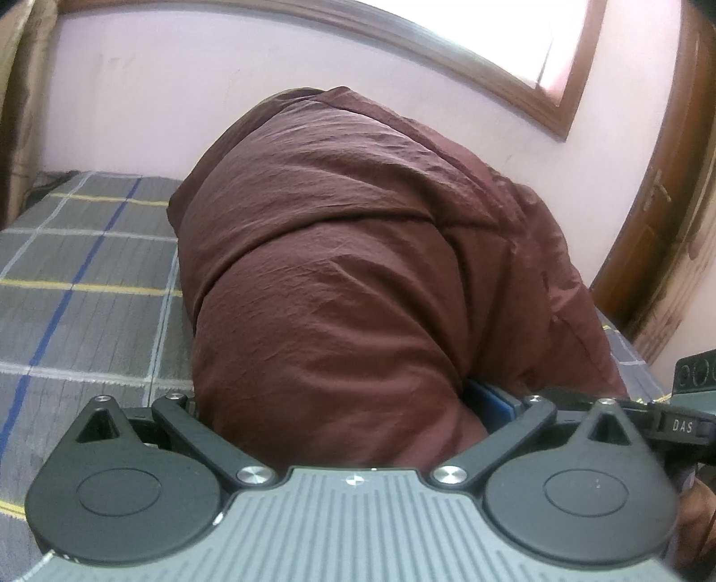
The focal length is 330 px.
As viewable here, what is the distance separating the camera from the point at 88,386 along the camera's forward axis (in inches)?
7.12

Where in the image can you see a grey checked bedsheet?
[85,287]

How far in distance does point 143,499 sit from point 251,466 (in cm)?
2.6

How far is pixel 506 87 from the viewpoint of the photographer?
0.659m

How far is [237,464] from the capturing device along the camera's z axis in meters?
0.064

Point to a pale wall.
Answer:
[179, 112]

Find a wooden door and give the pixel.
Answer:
(657, 193)

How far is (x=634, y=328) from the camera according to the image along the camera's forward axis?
1.049m

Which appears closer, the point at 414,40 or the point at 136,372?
the point at 136,372

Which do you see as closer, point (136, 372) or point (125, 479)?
point (125, 479)

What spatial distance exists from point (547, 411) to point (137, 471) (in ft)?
0.352

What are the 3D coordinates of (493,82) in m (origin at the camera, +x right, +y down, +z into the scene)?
(0.335, -0.554, 0.648)

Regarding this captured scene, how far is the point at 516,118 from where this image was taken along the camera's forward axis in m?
0.707

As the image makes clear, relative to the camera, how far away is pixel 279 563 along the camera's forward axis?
0.038m

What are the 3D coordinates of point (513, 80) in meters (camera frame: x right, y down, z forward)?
(0.398, -0.579, 0.651)

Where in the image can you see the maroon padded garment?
(358, 269)

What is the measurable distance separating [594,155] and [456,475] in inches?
45.50

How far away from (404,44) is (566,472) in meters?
0.803

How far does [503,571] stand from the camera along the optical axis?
0.113 feet

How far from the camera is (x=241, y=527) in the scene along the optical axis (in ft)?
0.146

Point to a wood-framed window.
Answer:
(559, 58)

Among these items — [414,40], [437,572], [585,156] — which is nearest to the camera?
[437,572]
